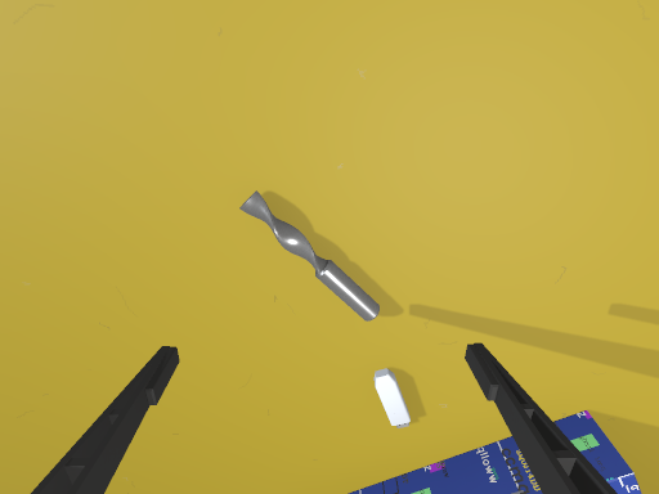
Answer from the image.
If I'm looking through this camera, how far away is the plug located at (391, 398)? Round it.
approximately 0.21 meters
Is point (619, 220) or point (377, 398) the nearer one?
point (619, 220)
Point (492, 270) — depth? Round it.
approximately 0.18 meters
